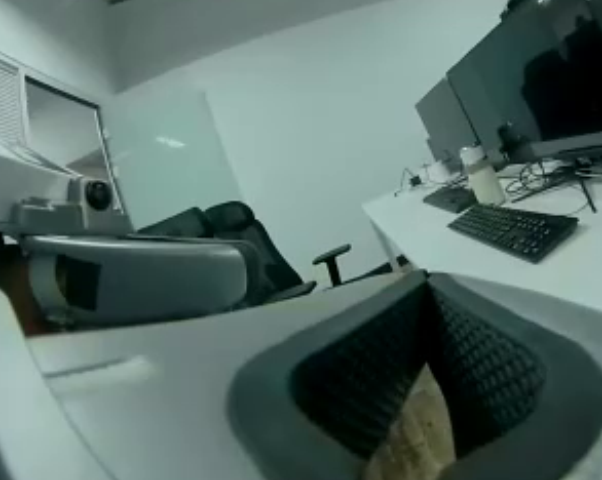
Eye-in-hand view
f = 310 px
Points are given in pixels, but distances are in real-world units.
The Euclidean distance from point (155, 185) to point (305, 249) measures 4.5 ft.
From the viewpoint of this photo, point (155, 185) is 9.1 ft away.
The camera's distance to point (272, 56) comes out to 8.4 ft.
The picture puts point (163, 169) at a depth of 9.1 ft.
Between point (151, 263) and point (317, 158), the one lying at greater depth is point (317, 158).
